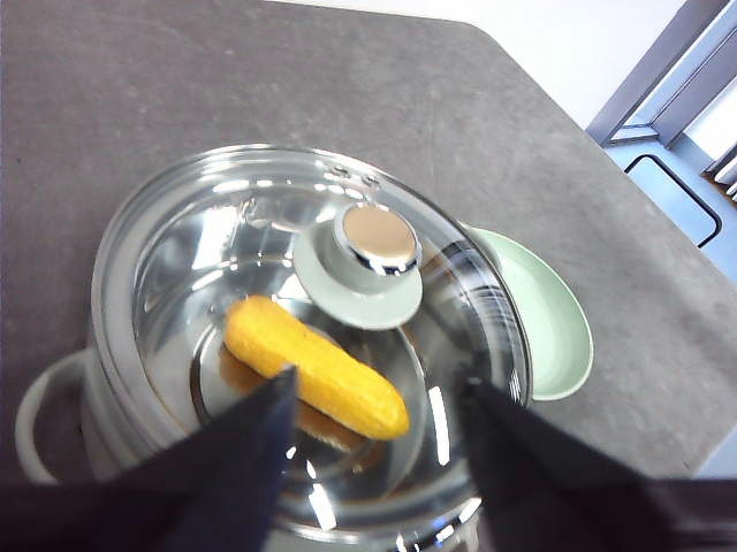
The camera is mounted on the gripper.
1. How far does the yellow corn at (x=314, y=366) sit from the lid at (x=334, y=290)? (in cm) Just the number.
7.6
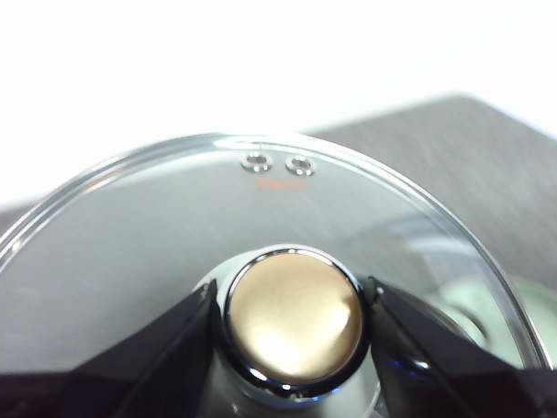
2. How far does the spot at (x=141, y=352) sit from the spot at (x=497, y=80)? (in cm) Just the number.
108.5
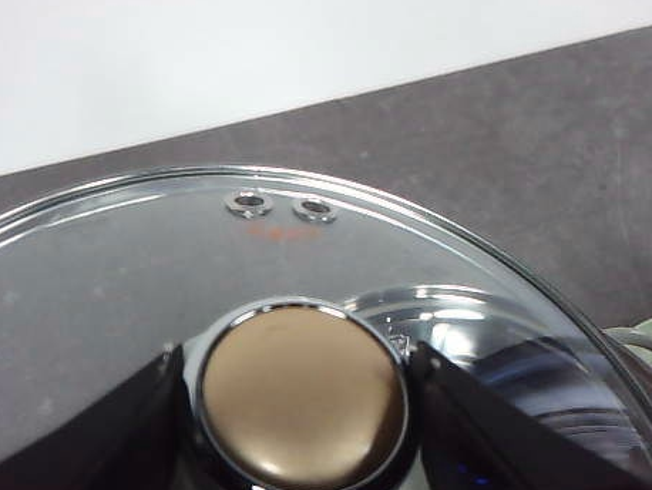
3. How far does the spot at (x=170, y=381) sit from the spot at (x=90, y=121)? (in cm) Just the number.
70.3
